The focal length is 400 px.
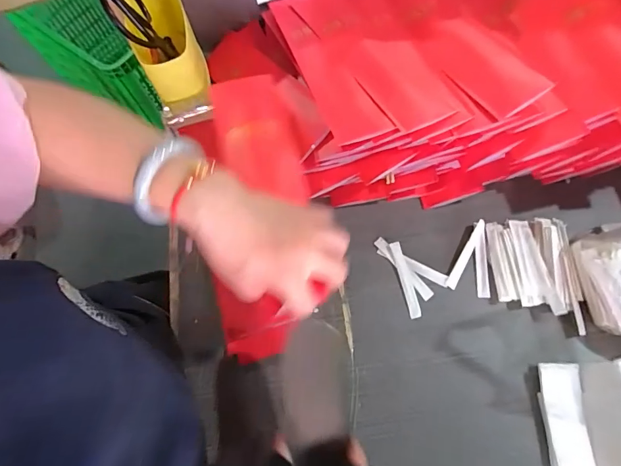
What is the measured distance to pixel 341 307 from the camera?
1.527 ft

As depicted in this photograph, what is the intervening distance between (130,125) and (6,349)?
0.18 meters

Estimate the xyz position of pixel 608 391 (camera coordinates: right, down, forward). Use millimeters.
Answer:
(301, 160, 397)

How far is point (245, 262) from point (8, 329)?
147 millimetres

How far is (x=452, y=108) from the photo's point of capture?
1.439ft

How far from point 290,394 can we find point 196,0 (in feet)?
1.79

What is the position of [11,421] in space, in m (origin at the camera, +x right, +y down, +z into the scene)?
(-0.149, 0.094, 0.200)

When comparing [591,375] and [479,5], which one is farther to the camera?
[479,5]

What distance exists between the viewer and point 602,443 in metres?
0.39

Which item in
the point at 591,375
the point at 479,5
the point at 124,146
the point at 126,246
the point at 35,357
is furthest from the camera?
the point at 126,246

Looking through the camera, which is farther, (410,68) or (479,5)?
(479,5)

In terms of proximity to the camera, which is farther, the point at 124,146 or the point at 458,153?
the point at 458,153

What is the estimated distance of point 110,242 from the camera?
3.731 feet

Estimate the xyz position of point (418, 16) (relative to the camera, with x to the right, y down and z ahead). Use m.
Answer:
(0.138, -0.276, 0.503)

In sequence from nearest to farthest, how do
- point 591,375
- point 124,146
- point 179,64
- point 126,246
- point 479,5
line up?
point 124,146, point 591,375, point 179,64, point 479,5, point 126,246

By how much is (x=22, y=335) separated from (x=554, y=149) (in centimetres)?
50.0

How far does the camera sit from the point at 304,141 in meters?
0.47

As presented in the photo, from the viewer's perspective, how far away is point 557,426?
398 mm

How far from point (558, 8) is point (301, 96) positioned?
0.32 meters

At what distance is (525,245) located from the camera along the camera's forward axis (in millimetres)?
470

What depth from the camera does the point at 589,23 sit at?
0.45 m

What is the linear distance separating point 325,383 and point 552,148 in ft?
1.18

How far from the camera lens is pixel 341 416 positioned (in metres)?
0.42
